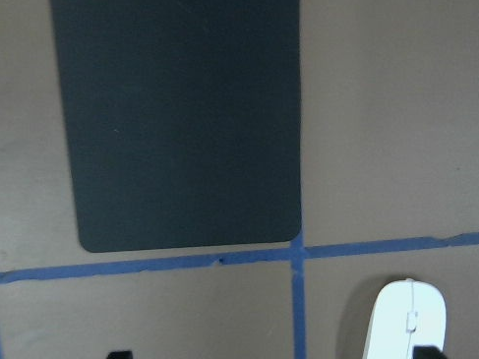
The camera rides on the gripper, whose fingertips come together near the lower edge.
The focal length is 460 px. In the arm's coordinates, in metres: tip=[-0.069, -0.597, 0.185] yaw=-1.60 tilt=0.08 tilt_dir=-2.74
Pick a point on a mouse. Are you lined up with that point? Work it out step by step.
Mouse: at (407, 319)
Where the gripper would land: (244, 227)
Gap right in the image ≈ 0.120 m
Gap up in the image ≈ -0.071 m
Image right, in the arm's axes = (cos(yaw), sin(yaw)) = (cos(-1.60), sin(-1.60)) = (-0.029, -1.000)
Image up, in the arm's axes = (-sin(yaw), cos(yaw)) = (1.000, -0.029)
Move = gap right × image right + gap up × image up = 0.120 × (-0.029, -1.000) + (-0.071) × (1.000, -0.029) = (-0.074, -0.118) m
New position = tip + move = (-0.069, -0.597) + (-0.074, -0.118) = (-0.143, -0.715) m
Length of the move = √((-0.074)² + (-0.118)²) = 0.139 m
Lined up (within 0.02 m)? 0.139 ≥ 0.02, so no
